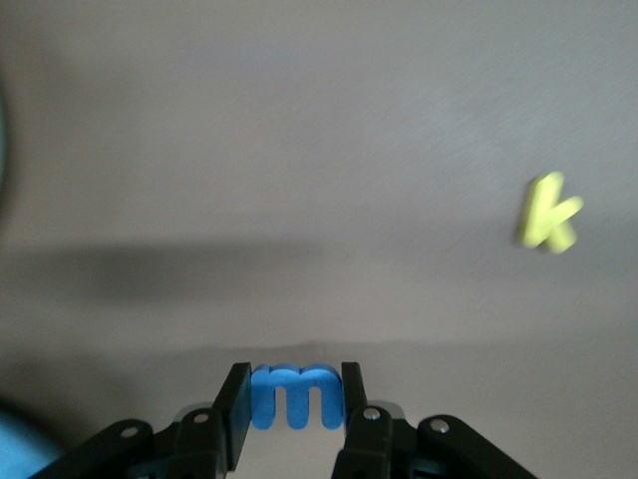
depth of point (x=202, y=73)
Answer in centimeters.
18.8
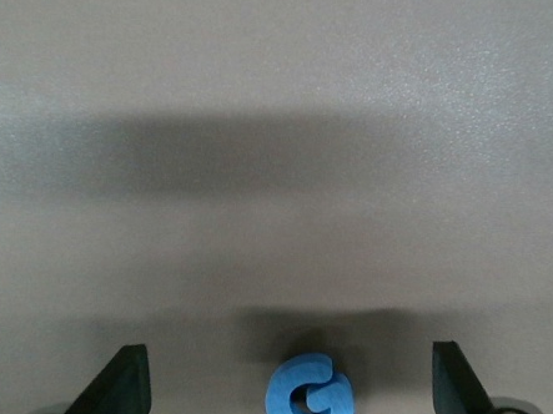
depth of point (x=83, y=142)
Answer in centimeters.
18.2
